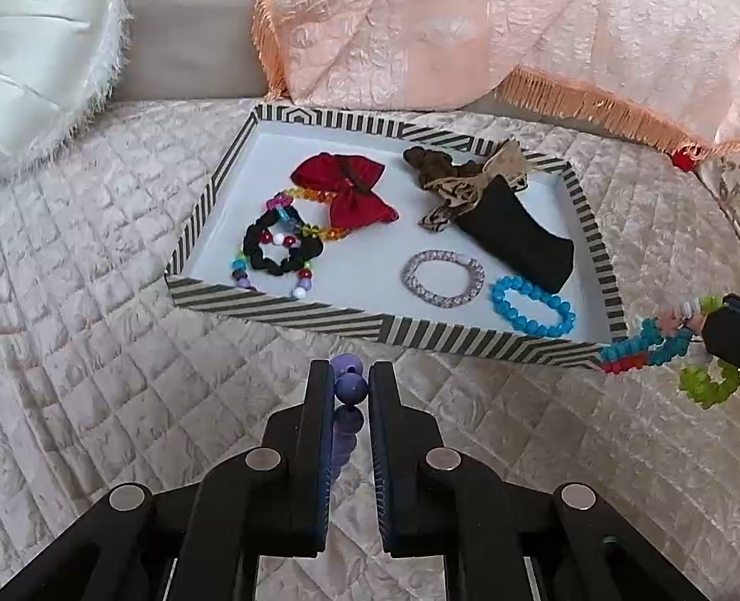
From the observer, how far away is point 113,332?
10.90 inches

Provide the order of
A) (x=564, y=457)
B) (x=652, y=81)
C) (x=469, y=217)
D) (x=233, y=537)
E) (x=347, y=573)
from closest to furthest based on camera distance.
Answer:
(x=233, y=537)
(x=347, y=573)
(x=564, y=457)
(x=469, y=217)
(x=652, y=81)

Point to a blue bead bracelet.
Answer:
(532, 304)

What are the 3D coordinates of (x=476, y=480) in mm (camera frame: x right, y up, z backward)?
(20, -34, -76)

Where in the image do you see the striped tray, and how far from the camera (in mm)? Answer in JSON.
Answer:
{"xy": [353, 315], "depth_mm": 276}

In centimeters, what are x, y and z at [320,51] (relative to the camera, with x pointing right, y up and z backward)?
(-5.4, 28.1, -44.0)

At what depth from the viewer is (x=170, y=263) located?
0.27m

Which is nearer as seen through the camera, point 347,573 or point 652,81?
point 347,573

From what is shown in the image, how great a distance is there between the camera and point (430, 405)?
0.28 m

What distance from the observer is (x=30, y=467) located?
20.2cm

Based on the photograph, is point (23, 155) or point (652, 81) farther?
point (652, 81)

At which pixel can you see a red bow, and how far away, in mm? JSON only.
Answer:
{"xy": [345, 193], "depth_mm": 357}

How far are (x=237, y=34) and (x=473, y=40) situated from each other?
285mm

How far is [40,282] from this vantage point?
0.29 meters

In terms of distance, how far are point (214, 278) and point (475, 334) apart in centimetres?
18.9

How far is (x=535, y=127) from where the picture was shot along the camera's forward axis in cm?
52.9

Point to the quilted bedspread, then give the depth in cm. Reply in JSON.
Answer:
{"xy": [32, 346], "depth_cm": 25.3}

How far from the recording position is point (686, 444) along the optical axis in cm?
27.3

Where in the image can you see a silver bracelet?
[442,278]

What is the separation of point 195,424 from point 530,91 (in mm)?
518

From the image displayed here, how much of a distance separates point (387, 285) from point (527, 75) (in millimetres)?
349

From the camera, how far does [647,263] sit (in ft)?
1.30

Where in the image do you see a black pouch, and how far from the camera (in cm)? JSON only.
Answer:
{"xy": [521, 240], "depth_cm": 34.2}
